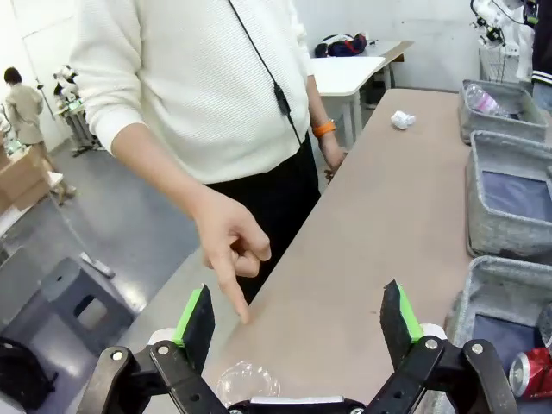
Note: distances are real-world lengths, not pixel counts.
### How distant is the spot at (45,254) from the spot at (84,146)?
2.62 meters

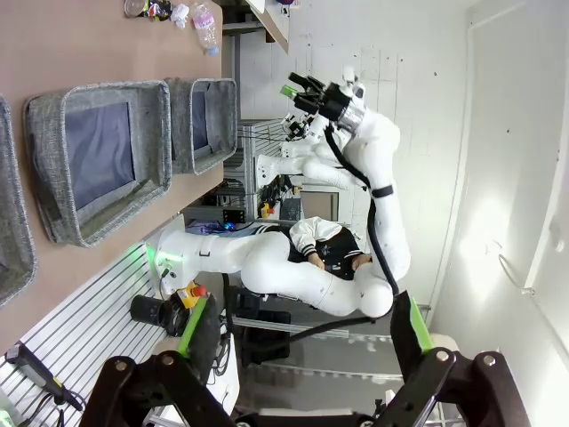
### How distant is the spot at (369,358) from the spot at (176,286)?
2.92 meters

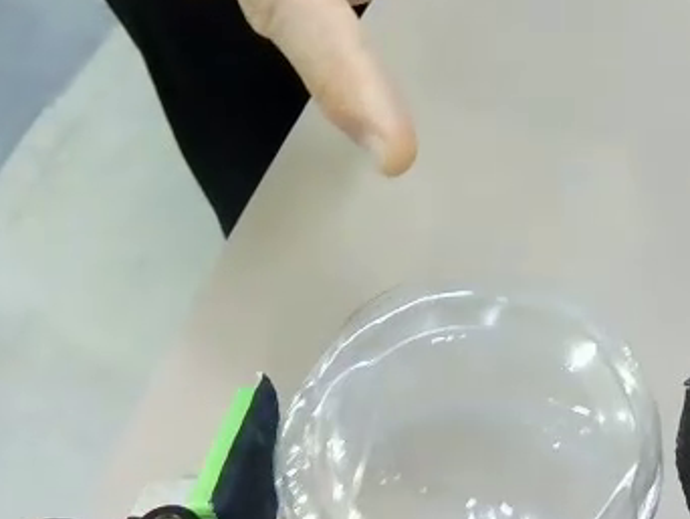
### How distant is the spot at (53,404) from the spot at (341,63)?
1.22 meters

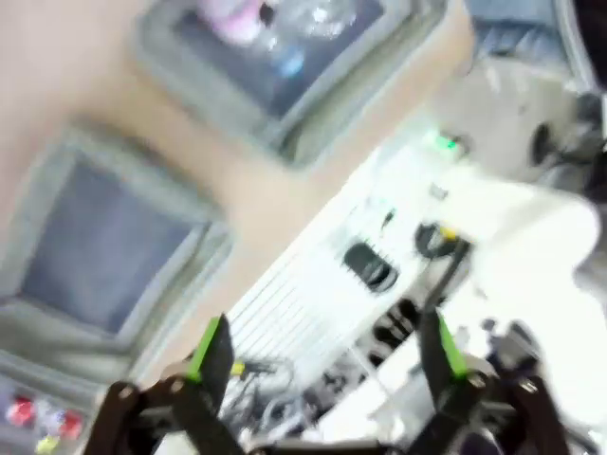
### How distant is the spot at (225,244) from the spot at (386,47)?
0.29 meters

